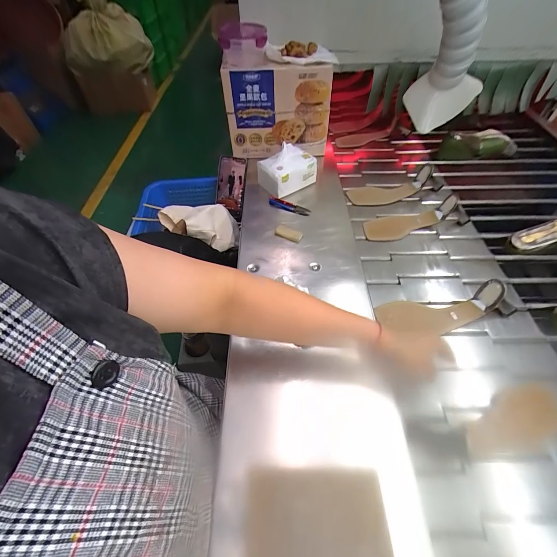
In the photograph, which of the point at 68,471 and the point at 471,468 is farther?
the point at 471,468

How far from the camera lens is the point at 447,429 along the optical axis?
427 millimetres

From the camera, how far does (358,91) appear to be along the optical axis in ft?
4.60

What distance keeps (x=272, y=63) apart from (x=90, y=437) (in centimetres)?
85.5

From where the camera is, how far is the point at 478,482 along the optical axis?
39.2 cm

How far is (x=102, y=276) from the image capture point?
22.0 cm

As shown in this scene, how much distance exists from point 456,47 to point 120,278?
0.84 meters

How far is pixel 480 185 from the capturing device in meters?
0.85

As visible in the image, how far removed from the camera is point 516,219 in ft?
2.51

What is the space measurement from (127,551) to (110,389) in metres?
0.10

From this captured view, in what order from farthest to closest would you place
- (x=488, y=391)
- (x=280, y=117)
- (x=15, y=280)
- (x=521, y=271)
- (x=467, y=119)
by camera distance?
(x=467, y=119), (x=280, y=117), (x=521, y=271), (x=488, y=391), (x=15, y=280)

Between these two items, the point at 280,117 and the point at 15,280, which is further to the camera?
the point at 280,117

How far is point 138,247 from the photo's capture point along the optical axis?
27.6cm

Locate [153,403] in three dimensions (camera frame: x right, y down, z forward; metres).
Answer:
(-0.100, 0.101, 0.229)

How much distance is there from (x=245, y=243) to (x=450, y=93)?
658 mm

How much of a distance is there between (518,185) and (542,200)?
7.7cm

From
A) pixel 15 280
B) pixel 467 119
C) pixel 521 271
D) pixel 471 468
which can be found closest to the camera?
pixel 15 280

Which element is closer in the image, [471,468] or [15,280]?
[15,280]

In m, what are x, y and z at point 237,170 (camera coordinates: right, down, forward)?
(-0.120, -0.320, 0.843)

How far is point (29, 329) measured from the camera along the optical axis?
0.17 m

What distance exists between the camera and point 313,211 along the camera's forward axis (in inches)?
27.61

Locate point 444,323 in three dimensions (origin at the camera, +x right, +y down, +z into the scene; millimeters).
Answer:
(301, 82, 517)

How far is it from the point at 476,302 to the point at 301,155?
494 millimetres
